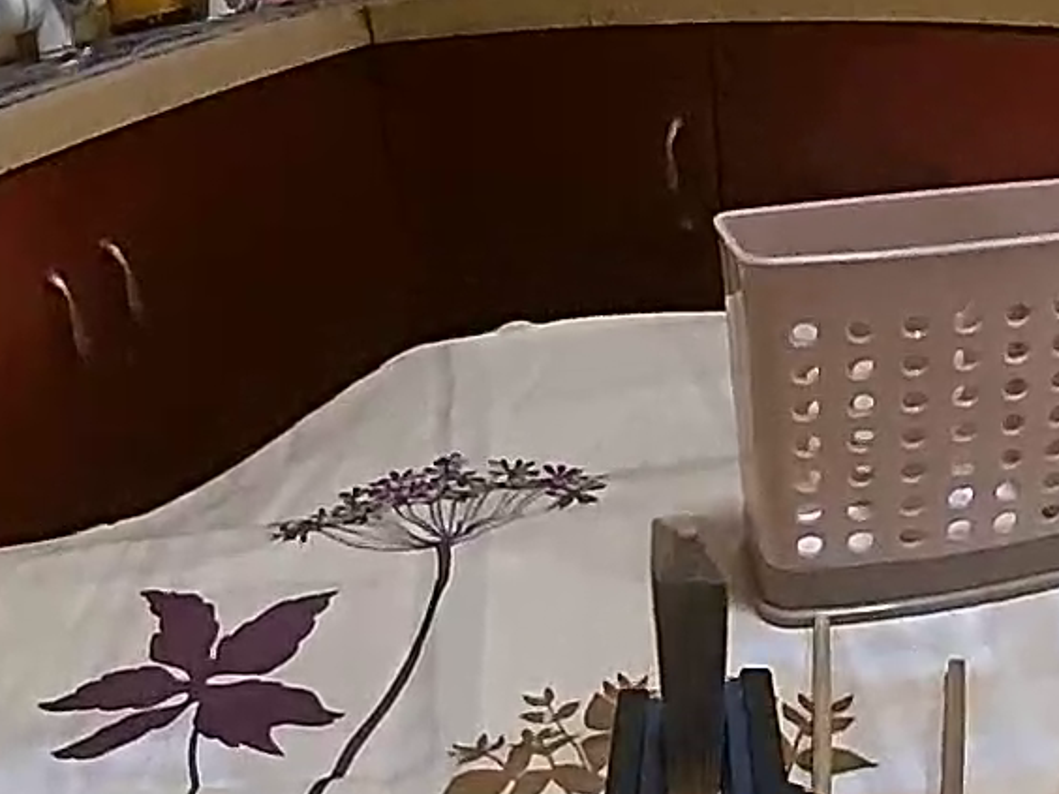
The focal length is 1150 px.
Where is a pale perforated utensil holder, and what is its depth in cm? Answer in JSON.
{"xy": [964, 381], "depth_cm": 39.6}
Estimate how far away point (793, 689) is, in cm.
40.5
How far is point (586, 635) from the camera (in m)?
0.444
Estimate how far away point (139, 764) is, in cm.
38.3
